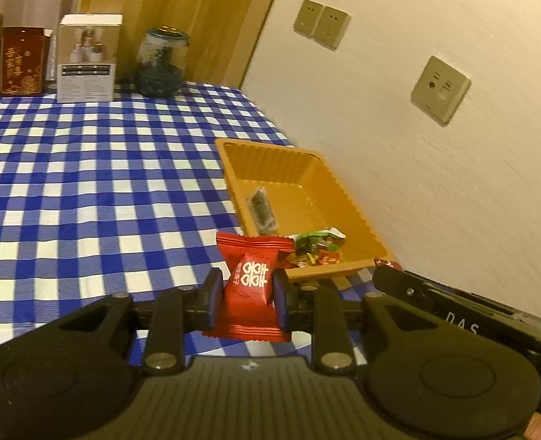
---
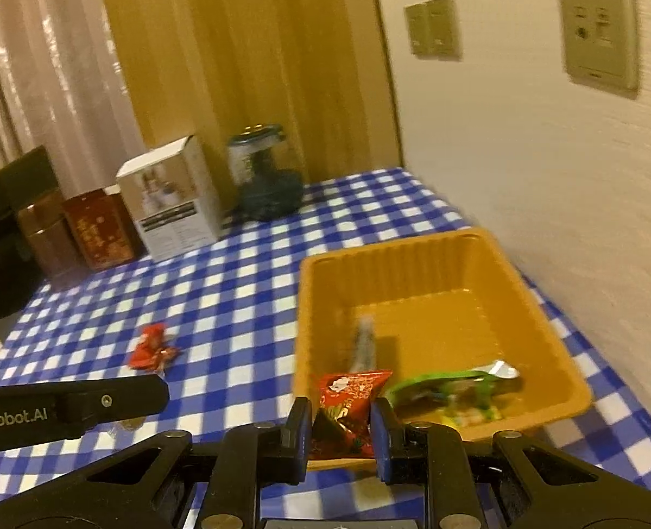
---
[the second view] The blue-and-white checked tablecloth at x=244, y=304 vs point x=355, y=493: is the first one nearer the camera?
no
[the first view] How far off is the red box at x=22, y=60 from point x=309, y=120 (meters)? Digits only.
0.663
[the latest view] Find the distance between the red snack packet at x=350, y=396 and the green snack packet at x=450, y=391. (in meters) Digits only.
0.190
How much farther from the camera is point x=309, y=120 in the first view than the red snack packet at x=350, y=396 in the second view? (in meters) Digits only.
0.505
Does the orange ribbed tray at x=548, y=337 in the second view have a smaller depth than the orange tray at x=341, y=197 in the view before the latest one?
yes
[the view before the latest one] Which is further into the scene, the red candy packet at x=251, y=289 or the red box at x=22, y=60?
red box
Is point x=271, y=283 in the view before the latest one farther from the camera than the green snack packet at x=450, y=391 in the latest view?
no
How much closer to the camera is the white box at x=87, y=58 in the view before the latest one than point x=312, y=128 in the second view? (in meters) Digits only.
0.328
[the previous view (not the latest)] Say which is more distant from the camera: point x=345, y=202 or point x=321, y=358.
point x=345, y=202
